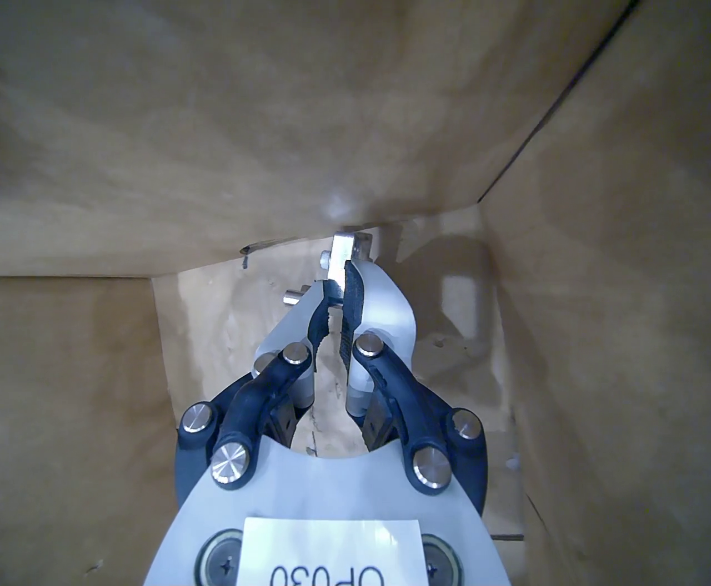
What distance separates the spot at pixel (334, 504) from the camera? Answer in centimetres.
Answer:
6.1
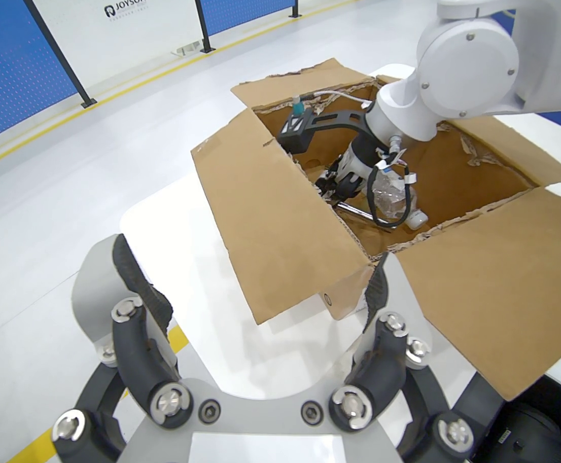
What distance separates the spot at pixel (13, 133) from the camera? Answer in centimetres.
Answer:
184.8
